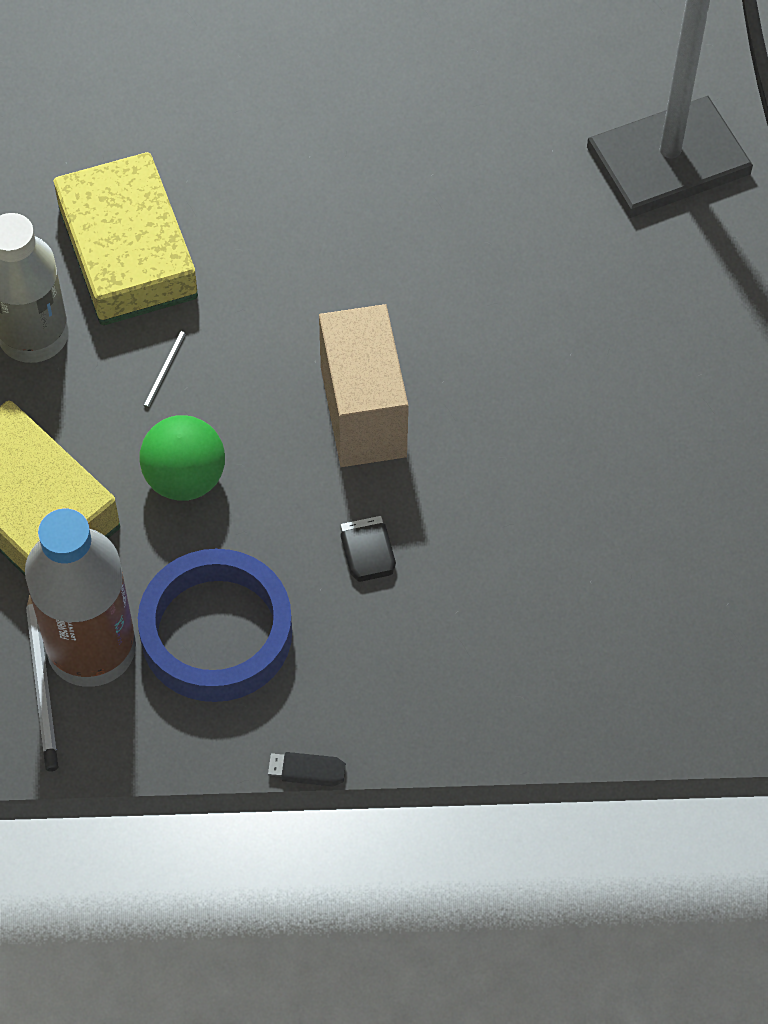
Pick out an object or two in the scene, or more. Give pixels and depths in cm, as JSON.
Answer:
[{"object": "sponge", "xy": [126, 238], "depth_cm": 161.5}]

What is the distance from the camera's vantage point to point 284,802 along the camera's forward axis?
1.462 metres

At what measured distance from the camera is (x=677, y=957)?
2.239 meters

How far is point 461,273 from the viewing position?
5.396 feet

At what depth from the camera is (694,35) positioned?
1.560 metres

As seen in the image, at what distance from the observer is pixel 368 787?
145.4 centimetres

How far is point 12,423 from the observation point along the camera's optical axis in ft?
5.035

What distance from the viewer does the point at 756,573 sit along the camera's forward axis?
5.017 feet

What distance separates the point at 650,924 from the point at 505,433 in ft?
2.733

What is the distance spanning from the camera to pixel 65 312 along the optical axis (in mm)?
1603

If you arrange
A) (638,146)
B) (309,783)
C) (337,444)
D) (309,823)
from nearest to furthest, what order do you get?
1. (309,783)
2. (337,444)
3. (638,146)
4. (309,823)

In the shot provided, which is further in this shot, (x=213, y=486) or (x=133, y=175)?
(x=133, y=175)

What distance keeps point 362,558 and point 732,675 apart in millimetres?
252

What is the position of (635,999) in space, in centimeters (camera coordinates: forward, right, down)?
(221.8, 24.1, 46.7)

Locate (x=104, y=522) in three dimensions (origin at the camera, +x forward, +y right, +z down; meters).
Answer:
(1.518, -0.183, 0.007)

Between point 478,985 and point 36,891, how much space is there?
1.448 ft

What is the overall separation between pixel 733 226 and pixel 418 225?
22.7 cm

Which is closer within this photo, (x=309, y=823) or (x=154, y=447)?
(x=154, y=447)
